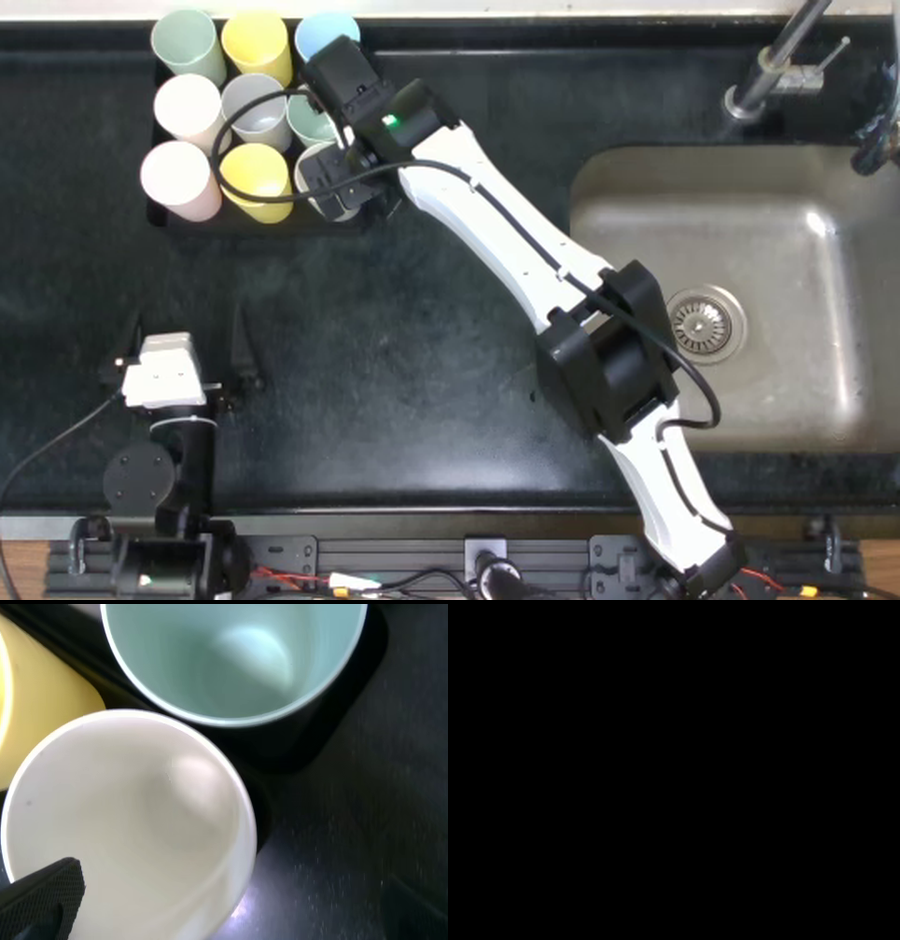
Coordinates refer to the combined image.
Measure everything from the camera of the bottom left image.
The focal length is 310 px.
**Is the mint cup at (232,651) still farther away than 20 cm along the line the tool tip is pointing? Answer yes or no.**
no

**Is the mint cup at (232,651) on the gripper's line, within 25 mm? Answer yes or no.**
no

